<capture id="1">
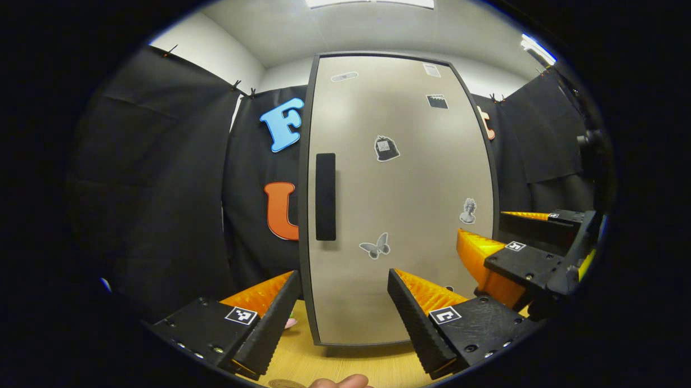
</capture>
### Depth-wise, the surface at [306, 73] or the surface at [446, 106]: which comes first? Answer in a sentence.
Of the surface at [306, 73] and the surface at [446, 106], the lower depth value goes to the surface at [446, 106].

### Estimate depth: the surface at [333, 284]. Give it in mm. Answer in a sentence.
The image puts the surface at [333, 284] at a depth of 278 millimetres.

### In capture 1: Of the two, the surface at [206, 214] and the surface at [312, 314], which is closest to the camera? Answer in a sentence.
The nearer to the camera, of the surface at [206, 214] and the surface at [312, 314], is the surface at [312, 314].

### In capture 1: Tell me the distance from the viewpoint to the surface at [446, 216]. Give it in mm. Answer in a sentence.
Measured from the camera, the surface at [446, 216] is 280 millimetres away.

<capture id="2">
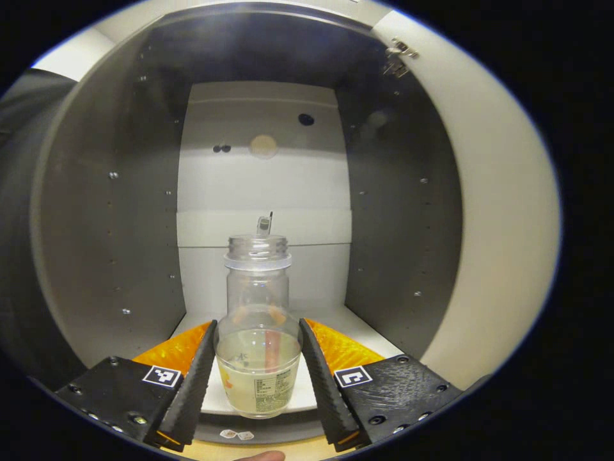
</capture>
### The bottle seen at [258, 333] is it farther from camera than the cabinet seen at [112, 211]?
No

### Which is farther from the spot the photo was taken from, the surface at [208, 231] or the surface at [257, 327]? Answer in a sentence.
Comparing how far the surface at [208, 231] and the surface at [257, 327] are from the camera, the farther is the surface at [208, 231].

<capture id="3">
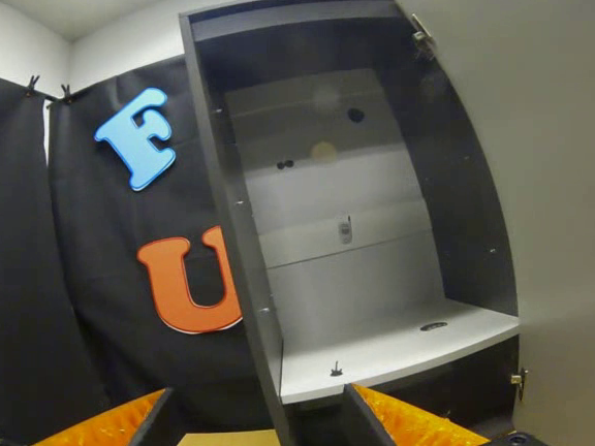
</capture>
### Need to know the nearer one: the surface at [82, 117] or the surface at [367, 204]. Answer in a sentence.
When the surface at [82, 117] and the surface at [367, 204] are compared by distance to the camera, the closer is the surface at [367, 204].

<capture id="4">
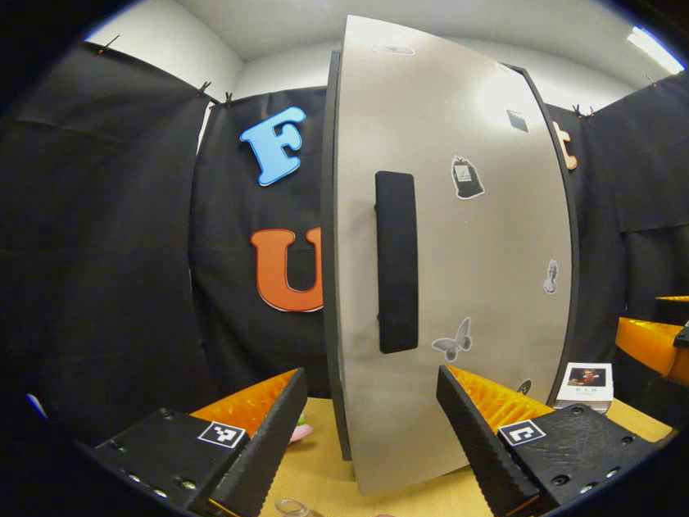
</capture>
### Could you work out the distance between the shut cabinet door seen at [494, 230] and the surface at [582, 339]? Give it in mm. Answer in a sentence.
The straight-line distance between the shut cabinet door seen at [494, 230] and the surface at [582, 339] is 891 millimetres.

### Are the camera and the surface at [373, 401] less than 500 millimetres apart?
Yes

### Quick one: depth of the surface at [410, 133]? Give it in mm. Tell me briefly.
The surface at [410, 133] is at a depth of 320 millimetres.

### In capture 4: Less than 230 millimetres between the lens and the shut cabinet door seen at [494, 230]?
No

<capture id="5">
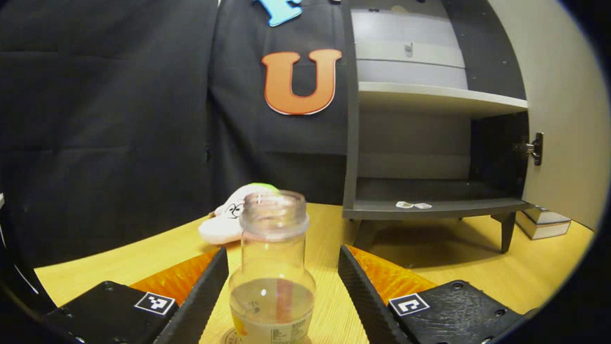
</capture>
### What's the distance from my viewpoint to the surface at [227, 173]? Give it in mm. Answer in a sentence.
The camera is separated from the surface at [227, 173] by 903 millimetres.

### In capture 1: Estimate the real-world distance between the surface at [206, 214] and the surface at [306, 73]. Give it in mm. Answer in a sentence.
Going straight from the surface at [206, 214] to the surface at [306, 73] covers 1587 millimetres.

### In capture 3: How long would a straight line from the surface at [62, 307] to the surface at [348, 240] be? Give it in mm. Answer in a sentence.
A string stretched from the surface at [62, 307] to the surface at [348, 240] would measure 805 millimetres.

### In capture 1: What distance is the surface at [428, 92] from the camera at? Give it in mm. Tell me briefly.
The surface at [428, 92] sits 314 millimetres from the camera.

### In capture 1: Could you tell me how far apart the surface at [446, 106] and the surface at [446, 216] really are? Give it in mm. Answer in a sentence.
In the real scene, the surface at [446, 106] and the surface at [446, 216] are separated by 270 millimetres, point to point.

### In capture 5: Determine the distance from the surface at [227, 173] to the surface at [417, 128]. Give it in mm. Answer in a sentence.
The 3D distance between the surface at [227, 173] and the surface at [417, 128] comes to 744 millimetres.

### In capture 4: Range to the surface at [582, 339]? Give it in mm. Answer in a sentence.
The image puts the surface at [582, 339] at a depth of 662 millimetres.

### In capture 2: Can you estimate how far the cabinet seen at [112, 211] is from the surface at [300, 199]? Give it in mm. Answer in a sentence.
The surface at [300, 199] and the cabinet seen at [112, 211] are 314 millimetres apart.

